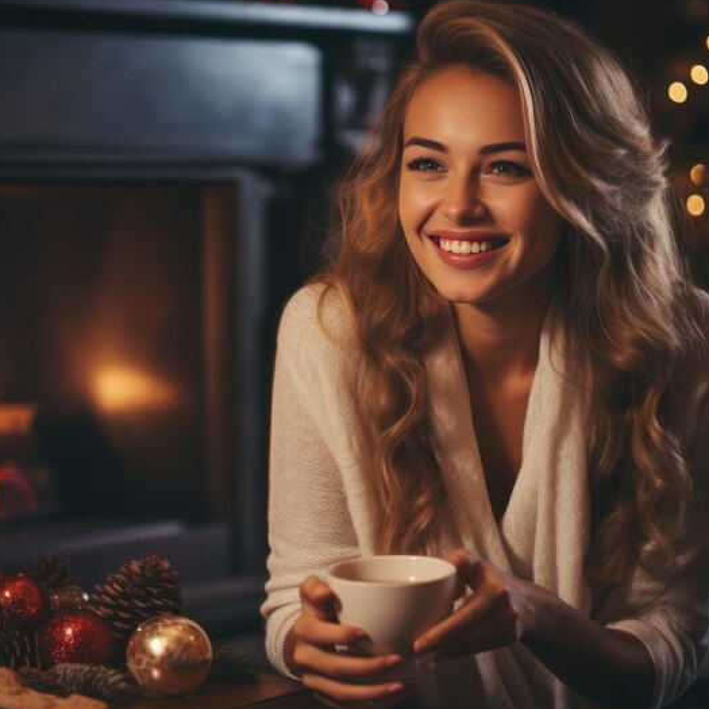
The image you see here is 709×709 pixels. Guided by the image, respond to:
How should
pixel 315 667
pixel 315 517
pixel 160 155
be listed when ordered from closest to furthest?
1. pixel 315 667
2. pixel 315 517
3. pixel 160 155

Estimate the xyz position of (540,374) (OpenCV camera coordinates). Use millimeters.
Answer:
(212, 23, 1571)

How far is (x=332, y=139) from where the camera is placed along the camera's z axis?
2792 mm

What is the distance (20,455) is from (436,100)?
4.82 ft

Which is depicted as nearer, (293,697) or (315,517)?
(293,697)

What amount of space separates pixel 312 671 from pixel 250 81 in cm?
173

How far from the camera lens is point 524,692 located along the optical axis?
1.49 meters

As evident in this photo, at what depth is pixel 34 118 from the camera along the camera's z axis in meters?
2.41

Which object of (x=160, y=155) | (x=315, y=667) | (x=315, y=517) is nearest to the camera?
(x=315, y=667)

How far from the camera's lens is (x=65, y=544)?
8.24 ft

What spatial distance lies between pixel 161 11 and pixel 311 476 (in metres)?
1.29

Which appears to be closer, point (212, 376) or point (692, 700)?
point (692, 700)

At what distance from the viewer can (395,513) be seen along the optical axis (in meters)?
1.48

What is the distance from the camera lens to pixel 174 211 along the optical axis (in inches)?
108

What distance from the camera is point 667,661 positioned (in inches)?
56.2

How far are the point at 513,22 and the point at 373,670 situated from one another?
29.1 inches

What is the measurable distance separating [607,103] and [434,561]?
0.61 metres

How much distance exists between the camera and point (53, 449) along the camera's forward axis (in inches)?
108

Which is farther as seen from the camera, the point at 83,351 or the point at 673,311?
the point at 83,351

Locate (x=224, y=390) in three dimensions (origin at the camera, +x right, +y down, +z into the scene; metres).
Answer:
(-0.26, 0.07, 2.74)

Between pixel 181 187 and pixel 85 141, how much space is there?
0.30m

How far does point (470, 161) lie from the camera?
146 centimetres

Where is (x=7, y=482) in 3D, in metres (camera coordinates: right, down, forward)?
(-0.66, 0.25, 2.62)
